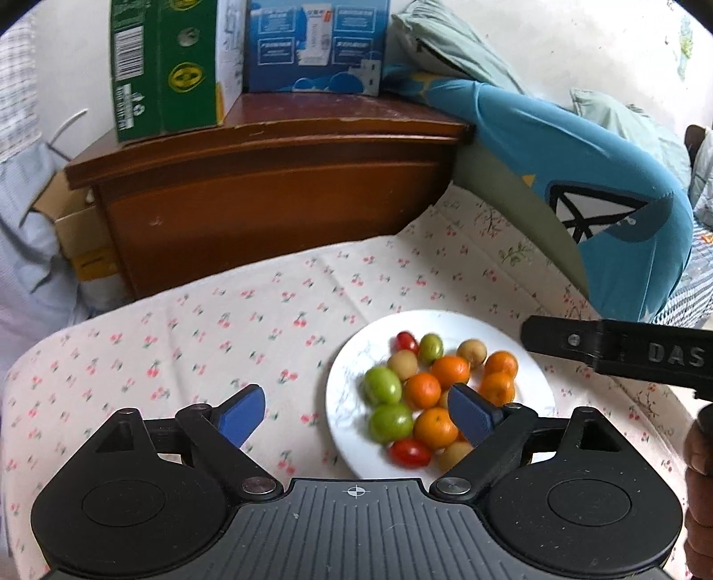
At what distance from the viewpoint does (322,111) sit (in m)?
0.337

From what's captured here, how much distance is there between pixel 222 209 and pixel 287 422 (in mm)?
248

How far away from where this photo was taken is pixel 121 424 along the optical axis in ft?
0.249

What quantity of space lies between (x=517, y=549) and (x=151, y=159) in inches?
14.72

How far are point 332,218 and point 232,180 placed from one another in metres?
0.137

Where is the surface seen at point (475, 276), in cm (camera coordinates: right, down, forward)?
(14.2, -3.8, 38.1)

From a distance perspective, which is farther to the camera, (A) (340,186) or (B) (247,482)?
(A) (340,186)

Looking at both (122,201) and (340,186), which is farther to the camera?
(340,186)

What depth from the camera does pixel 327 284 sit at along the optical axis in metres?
0.367

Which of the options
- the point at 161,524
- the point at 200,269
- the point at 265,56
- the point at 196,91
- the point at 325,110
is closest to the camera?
the point at 161,524

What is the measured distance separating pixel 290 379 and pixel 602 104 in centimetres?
110.0

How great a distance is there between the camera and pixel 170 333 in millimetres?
294

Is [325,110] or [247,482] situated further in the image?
[325,110]

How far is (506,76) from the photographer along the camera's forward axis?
39.2 centimetres

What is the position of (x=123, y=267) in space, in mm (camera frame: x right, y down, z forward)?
(-296, -52, 345)

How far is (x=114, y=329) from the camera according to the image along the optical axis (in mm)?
286

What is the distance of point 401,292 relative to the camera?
37.3cm

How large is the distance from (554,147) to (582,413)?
11.85 inches

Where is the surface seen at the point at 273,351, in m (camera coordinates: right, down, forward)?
(-0.076, 0.040, 0.296)

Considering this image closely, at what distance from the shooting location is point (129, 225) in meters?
0.310

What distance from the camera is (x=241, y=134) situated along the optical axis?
0.933 feet

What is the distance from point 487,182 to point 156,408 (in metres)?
0.437

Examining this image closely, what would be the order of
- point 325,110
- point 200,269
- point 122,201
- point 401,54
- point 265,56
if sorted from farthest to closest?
1. point 401,54
2. point 265,56
3. point 200,269
4. point 325,110
5. point 122,201
